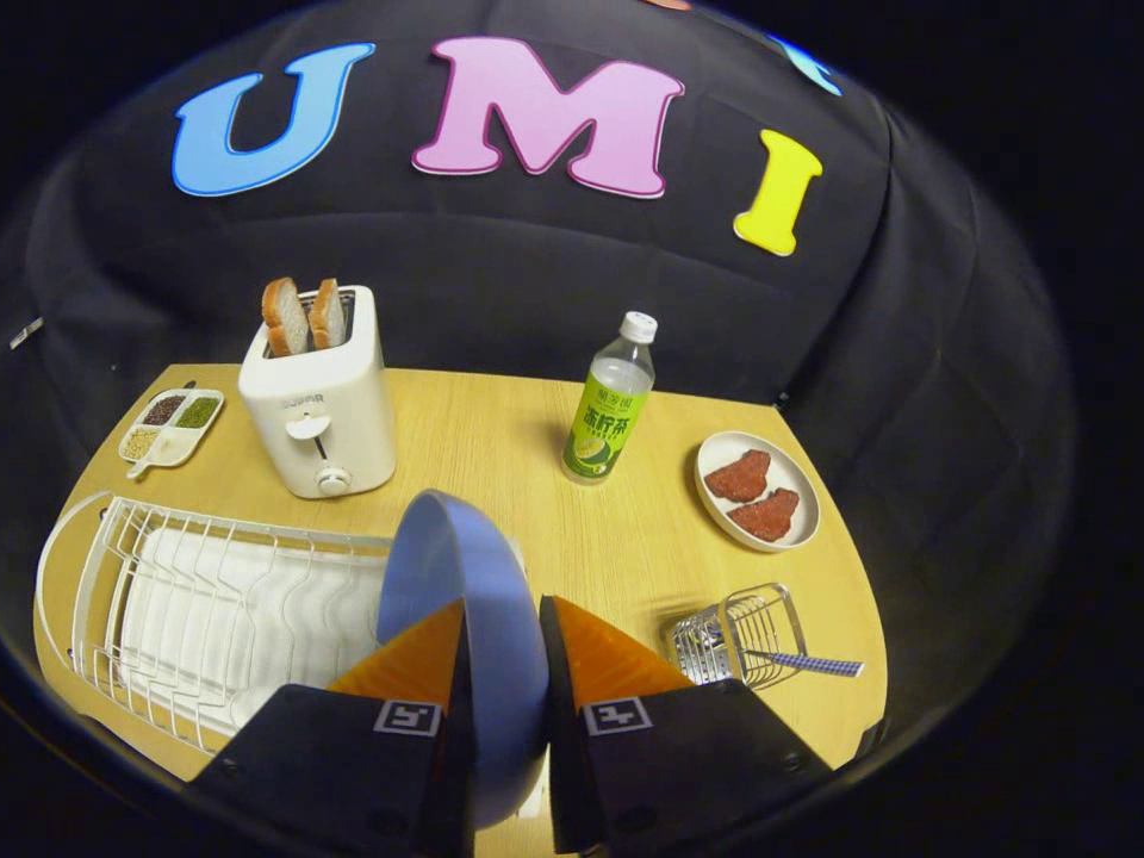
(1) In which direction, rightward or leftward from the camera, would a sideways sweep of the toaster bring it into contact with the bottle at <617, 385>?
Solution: rightward
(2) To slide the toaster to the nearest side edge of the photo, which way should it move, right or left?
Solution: left
